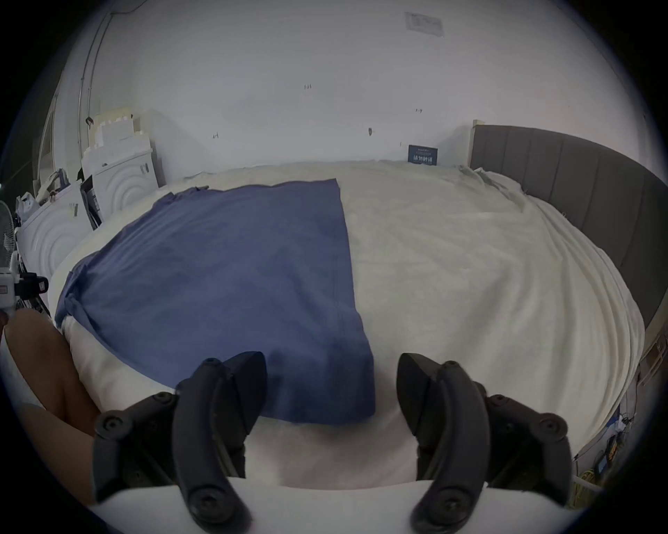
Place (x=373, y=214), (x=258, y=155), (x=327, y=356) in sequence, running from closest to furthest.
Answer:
1. (x=327, y=356)
2. (x=373, y=214)
3. (x=258, y=155)

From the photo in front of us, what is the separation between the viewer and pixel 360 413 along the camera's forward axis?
9.6 centimetres

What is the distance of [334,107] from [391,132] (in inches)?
13.25

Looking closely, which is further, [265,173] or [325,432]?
[265,173]

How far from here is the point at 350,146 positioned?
0.964m

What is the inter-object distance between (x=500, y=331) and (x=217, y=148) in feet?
4.948

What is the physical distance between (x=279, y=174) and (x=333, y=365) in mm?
663

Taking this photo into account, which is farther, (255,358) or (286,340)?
(286,340)

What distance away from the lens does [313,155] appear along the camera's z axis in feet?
3.321

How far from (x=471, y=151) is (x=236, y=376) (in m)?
1.256

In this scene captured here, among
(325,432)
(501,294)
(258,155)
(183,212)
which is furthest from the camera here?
(258,155)

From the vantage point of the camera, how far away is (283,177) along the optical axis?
0.566 meters

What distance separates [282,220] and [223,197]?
26.4 centimetres

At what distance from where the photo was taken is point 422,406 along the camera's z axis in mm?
70

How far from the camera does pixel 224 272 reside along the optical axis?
0.671 ft

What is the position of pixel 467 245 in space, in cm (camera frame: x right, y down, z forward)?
(18.5, -2.9, 23.3)

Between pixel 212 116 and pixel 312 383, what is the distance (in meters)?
1.495

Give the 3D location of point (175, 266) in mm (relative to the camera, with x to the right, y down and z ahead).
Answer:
(-219, -1, 215)

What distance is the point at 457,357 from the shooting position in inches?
4.54

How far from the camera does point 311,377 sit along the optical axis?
0.114m

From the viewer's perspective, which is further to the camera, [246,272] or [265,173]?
[265,173]

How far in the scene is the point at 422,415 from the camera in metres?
0.066

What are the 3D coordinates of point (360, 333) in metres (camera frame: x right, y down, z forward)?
(0.019, 0.049, 0.140)
